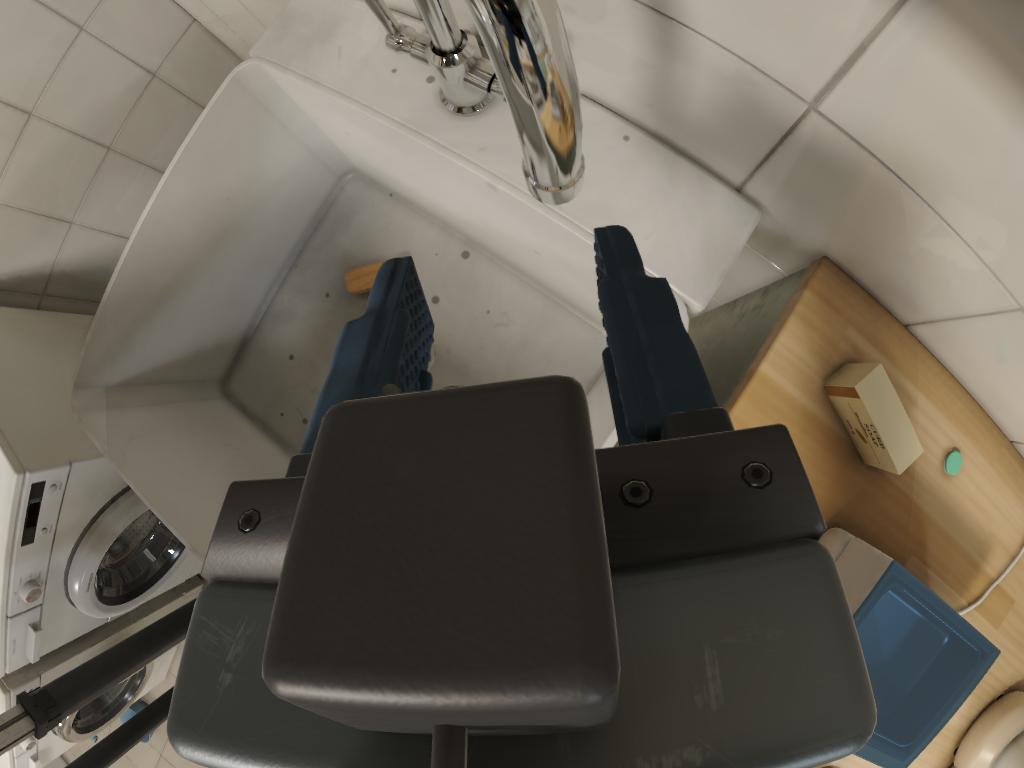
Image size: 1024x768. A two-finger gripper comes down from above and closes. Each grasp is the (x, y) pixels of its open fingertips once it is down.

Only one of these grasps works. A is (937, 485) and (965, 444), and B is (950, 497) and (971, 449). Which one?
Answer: A

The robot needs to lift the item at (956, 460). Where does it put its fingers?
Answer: [[936, 488], [962, 435]]

